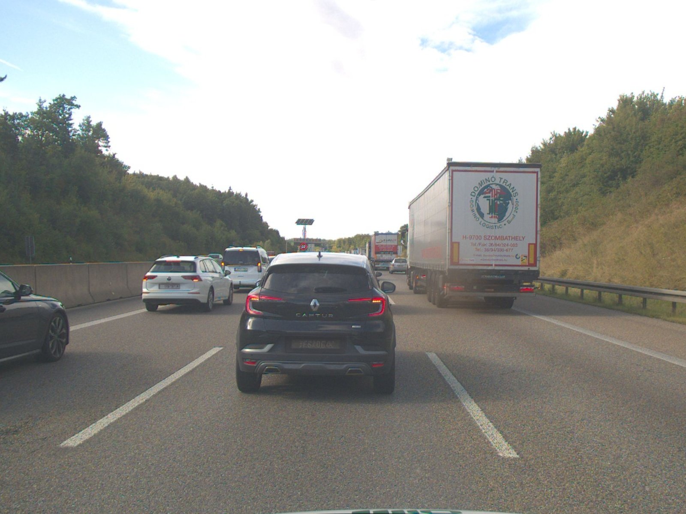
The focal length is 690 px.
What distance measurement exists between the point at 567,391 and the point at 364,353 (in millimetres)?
2588

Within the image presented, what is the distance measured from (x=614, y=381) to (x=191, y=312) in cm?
1278

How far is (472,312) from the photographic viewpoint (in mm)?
19508

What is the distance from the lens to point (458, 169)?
1864 centimetres

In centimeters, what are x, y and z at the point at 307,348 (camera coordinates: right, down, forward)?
(-37, 91, 726)

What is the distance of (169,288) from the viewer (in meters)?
17.9

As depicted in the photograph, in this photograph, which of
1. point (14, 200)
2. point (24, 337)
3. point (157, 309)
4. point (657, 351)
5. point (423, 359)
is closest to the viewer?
point (24, 337)

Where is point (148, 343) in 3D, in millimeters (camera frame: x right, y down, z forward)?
(-3410, 1441, 12302)

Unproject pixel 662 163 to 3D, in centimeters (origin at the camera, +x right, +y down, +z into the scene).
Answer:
(2069, -575, 4400)

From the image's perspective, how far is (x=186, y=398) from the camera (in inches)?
296

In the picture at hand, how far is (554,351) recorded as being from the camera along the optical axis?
1149cm

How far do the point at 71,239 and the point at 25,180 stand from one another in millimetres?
11102

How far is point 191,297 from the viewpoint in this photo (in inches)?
709

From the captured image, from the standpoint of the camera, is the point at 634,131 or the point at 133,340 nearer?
the point at 133,340

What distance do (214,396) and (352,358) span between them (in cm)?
164

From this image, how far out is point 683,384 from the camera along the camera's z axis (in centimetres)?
851

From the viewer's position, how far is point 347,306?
7245 mm

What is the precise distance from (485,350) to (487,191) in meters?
7.76

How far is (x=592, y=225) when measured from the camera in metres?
46.4

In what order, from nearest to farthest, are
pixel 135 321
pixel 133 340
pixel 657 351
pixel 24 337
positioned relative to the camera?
pixel 24 337 < pixel 657 351 < pixel 133 340 < pixel 135 321

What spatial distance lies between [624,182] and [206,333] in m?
48.8

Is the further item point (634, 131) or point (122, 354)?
point (634, 131)

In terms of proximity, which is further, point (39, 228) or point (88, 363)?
point (39, 228)
